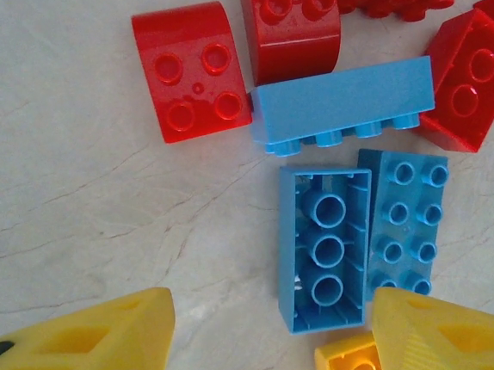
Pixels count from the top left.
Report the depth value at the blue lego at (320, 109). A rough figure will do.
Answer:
Roughly 11 cm.
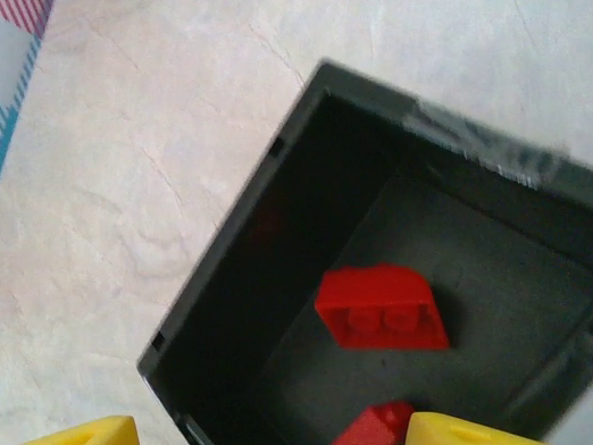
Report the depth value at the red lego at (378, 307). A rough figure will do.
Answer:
Roughly 17 cm.
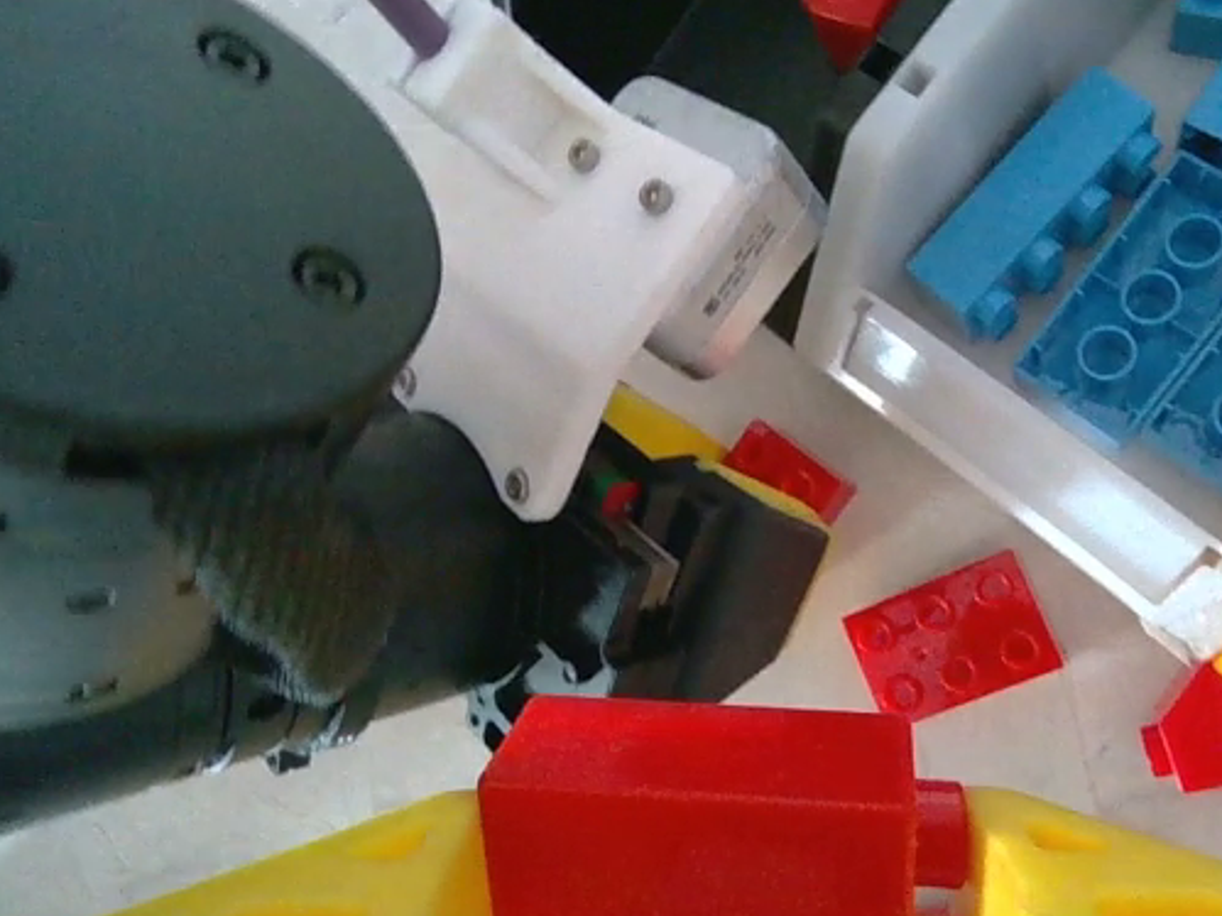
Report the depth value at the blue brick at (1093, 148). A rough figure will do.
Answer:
Roughly 22 cm.
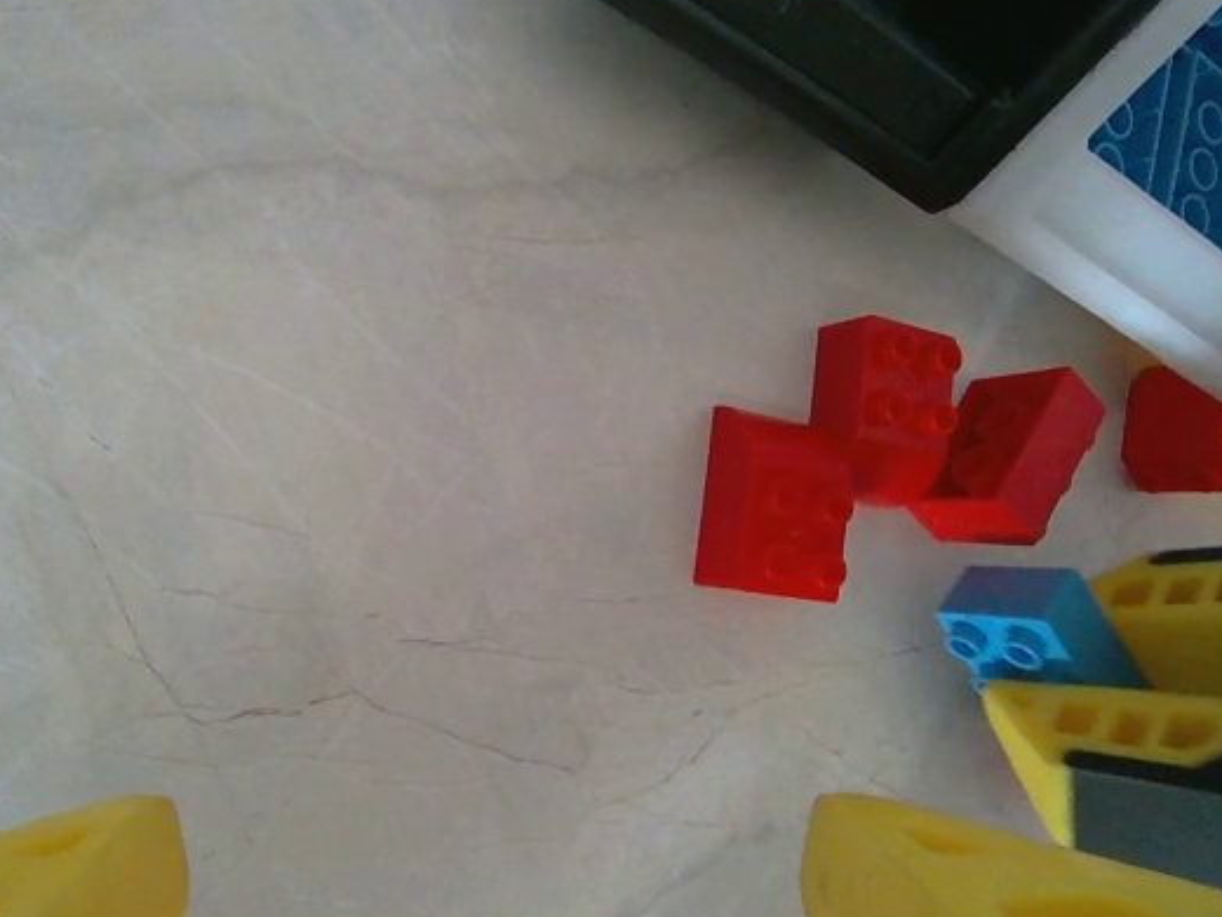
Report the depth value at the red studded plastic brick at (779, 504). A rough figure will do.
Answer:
Roughly 23 cm.
